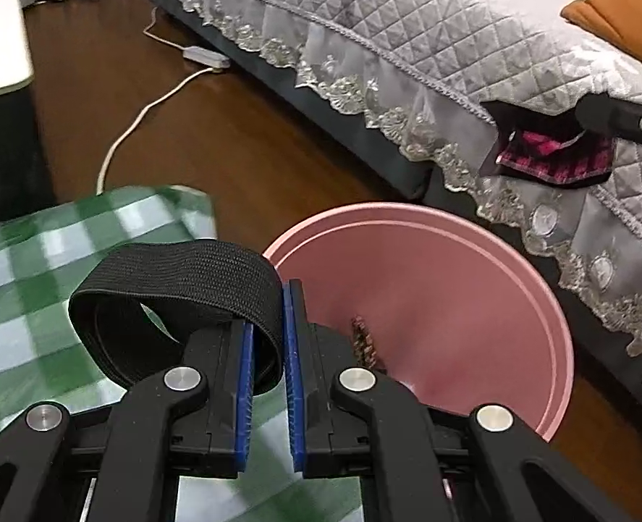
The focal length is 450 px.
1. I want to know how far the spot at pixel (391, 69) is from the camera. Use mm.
About 635 mm from the camera.
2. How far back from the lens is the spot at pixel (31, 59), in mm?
Roughly 1073 mm.
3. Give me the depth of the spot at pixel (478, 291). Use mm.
392 mm.
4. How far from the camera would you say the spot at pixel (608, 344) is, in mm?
I'd say 527 mm.
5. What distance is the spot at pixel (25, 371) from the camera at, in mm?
It's about 191 mm away.
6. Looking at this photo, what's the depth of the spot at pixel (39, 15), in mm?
I'd say 1367 mm.
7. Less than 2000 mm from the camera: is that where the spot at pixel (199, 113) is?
yes
